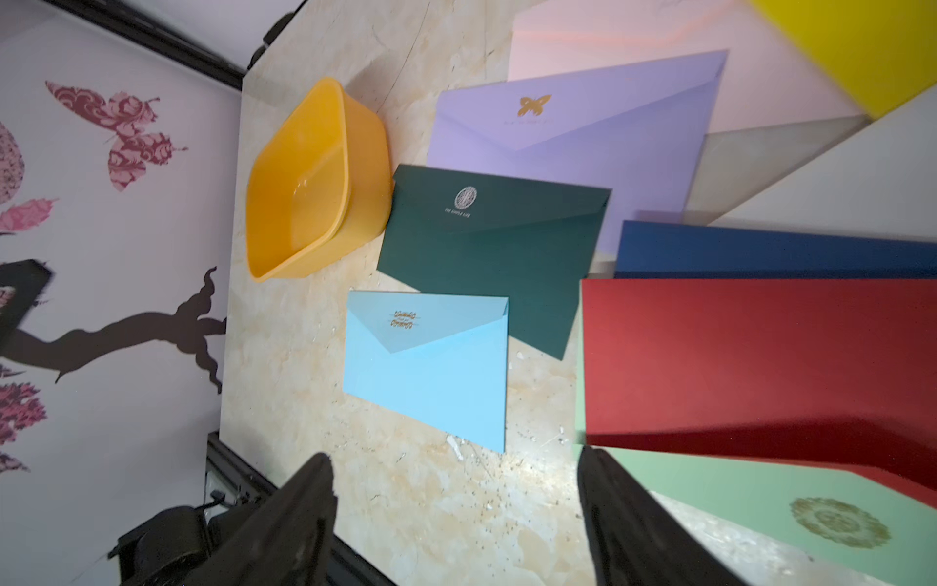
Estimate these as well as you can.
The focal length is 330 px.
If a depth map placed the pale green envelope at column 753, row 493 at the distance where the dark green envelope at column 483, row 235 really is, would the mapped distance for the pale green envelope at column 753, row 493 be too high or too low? too high
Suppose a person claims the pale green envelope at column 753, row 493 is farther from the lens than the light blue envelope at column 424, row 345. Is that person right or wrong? wrong
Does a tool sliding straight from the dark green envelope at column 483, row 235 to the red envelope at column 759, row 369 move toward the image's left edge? no
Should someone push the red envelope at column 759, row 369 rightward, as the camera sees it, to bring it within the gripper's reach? no
